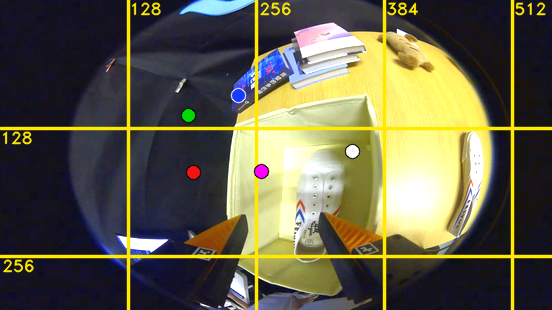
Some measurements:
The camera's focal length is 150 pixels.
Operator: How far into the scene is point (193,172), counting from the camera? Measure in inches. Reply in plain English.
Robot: Somewhere near 29.8 inches.
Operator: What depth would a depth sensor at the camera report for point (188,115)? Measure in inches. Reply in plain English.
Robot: Around 29.1 inches.
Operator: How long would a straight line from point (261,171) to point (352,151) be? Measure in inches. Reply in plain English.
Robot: I get 7.2 inches.
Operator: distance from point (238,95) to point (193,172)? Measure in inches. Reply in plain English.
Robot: approx 22.4 inches
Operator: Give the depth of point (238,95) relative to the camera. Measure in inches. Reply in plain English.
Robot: Around 19.6 inches.
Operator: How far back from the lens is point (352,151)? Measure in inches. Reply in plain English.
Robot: It's about 10.2 inches away.
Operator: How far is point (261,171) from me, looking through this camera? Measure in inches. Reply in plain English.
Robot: 10.6 inches or so.
